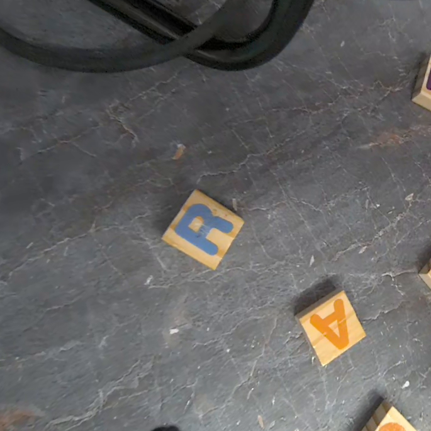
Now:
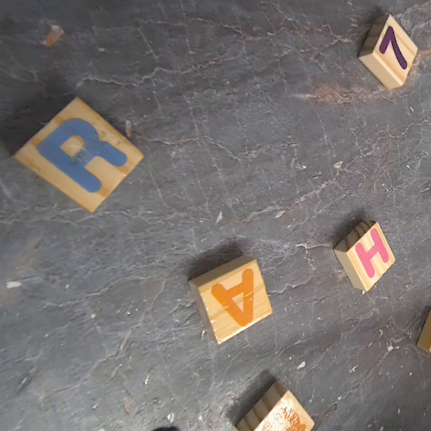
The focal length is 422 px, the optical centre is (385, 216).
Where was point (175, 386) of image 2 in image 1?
[296, 406]
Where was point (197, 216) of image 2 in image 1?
[294, 262]
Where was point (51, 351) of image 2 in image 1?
[202, 379]
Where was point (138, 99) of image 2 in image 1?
[238, 181]
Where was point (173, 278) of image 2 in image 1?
[282, 315]
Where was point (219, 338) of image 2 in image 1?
[323, 361]
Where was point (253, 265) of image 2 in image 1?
[342, 295]
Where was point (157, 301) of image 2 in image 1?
[273, 335]
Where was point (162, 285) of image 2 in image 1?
[274, 321]
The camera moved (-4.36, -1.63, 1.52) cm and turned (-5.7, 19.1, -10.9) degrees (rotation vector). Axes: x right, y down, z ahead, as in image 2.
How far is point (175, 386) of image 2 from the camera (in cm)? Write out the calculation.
In image 1: (296, 406)
Lens distortion: small, but non-square pixels can throw off triangulation
Estimated depth ≈ 20.1 cm
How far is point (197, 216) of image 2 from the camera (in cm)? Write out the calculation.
In image 1: (294, 262)
Lens distortion: small
Without the rotation = (294, 262) rotated by (5.7, -19.1, 10.9) degrees = (126, 188)
Disparity in x = 126 - 197 = -71 px
Pixels from centre = 126 - 385 = -259 px
Depth = (focal length · move right - pixels from centre · move ahead) / disparity = (422 · (-4.36) - (-259) · 1.52) / (-71) = (-1839.92 - (-393.68)) / (-71) = -1446.24 / (-71) = 20.4 cm
